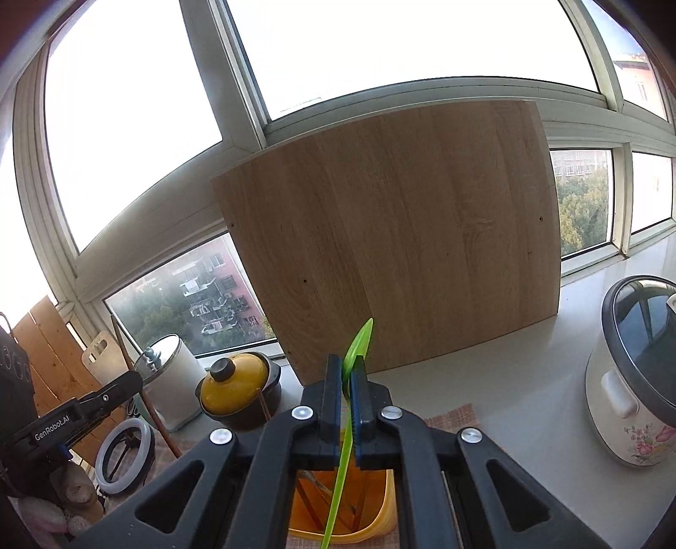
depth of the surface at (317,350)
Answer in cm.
It's about 45.7 cm away.

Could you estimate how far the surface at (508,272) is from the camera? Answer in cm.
Maybe 37.7 cm.

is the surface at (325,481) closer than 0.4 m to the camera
yes

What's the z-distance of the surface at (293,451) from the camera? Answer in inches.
Approximately 2.6 in.

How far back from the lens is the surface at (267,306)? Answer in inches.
Its depth is about 16.8 in.

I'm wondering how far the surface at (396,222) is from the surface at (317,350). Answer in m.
Around 0.257 m.

